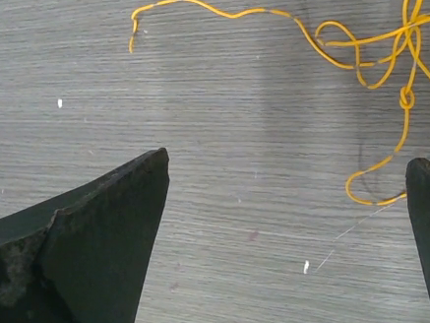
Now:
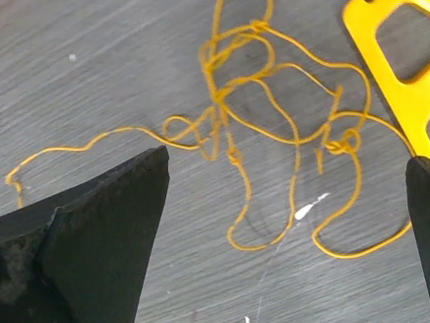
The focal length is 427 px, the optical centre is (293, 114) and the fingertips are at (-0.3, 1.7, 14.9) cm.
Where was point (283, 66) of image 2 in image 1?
out of view
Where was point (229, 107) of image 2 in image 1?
[413, 41]
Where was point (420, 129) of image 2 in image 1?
out of view
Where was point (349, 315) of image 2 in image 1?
[415, 311]
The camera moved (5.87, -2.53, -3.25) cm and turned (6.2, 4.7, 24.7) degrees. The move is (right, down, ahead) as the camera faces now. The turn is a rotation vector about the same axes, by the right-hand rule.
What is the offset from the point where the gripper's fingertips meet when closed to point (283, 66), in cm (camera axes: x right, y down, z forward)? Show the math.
Same point in image 1: out of view, so can't triangulate
Depth ≈ 23.5 cm
Right of the camera = (x − centre x) × depth ÷ focal length = (283 − 293) × 23.5 ÷ 427 = -0.6 cm
Down from the camera = (y − centre y) × depth ÷ focal length = (66 − 114) × 23.5 ÷ 427 = -2.6 cm
Offset = (right, down, depth) − fingertips = (-0.6, -2.6, 23.5) − (-0.3, 1.7, 14.9) = (-0.3, -4.3, 8.6) cm
If I closed now, would that point be between the fingertips? no
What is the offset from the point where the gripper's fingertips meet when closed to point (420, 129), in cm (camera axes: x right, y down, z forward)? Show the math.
Same point in image 1: out of view, so can't triangulate
Depth ≈ 21.7 cm
Right of the camera = (x − centre x) × depth ÷ focal length = (420 − 293) × 21.7 ÷ 427 = 6.5 cm
Down from the camera = (y − centre y) × depth ÷ focal length = (129 − 114) × 21.7 ÷ 427 = 0.8 cm
Offset = (right, down, depth) − fingertips = (6.5, 0.8, 21.7) − (-0.3, 1.7, 14.9) = (6.8, -0.9, 6.8) cm
If I closed now, would that point be between the fingertips? no
